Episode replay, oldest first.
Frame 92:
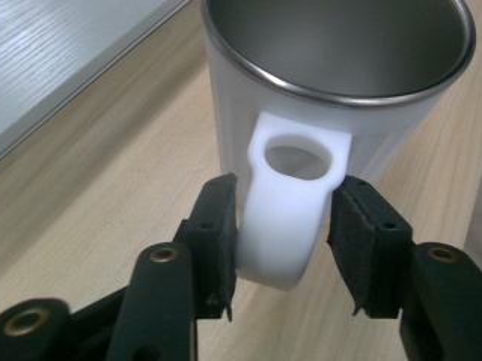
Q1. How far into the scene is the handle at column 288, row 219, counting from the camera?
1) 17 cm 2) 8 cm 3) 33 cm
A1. 2

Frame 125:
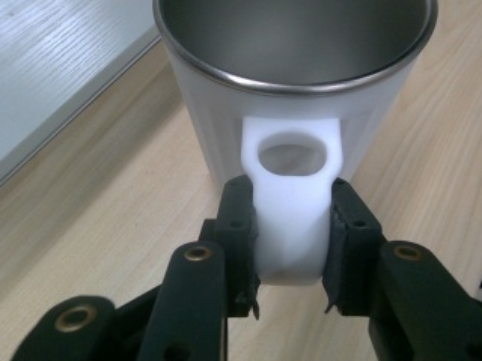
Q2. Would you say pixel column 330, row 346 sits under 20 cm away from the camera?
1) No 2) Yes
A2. 2

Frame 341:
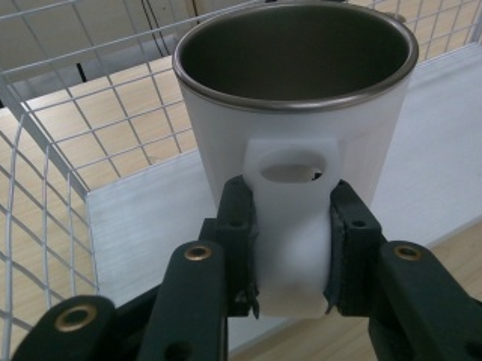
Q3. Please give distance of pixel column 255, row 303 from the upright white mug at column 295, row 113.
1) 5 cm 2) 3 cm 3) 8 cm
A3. 1

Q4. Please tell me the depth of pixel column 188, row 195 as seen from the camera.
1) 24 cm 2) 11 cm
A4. 1

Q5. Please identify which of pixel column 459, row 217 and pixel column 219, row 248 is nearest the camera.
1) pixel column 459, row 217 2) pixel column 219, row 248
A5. 2

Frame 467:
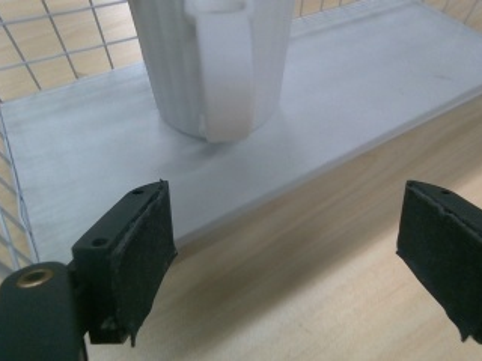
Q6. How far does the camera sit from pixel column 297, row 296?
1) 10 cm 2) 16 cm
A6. 2

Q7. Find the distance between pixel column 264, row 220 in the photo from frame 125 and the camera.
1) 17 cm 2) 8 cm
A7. 2

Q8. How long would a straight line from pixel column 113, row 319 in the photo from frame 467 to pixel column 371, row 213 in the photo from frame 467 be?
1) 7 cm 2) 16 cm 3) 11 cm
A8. 2

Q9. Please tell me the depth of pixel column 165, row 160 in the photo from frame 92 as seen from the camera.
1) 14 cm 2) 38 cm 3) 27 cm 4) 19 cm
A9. 4

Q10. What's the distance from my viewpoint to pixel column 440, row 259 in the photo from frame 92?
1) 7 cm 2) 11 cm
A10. 1

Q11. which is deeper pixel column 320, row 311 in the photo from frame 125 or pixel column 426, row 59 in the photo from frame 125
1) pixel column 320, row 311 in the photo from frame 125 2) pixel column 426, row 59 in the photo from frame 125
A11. 2

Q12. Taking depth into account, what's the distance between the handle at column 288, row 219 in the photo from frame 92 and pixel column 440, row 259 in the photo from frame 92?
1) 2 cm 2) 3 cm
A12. 2

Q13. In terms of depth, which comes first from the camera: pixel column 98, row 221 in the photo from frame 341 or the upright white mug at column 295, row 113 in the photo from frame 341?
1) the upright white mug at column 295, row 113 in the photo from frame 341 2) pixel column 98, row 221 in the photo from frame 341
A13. 1

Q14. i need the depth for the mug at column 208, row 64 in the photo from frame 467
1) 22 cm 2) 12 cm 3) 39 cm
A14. 2

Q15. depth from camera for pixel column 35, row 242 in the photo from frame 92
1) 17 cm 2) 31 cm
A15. 1

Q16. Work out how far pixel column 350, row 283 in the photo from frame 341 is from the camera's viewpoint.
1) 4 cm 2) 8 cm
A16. 2

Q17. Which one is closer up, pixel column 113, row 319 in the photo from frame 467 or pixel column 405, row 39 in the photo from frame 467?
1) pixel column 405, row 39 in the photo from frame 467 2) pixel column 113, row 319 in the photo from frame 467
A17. 2

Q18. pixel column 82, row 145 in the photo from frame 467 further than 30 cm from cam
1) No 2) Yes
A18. 1

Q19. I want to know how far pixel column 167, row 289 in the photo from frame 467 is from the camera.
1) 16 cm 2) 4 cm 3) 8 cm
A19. 1

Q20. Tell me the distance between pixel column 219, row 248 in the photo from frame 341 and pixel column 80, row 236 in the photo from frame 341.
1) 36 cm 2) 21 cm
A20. 2

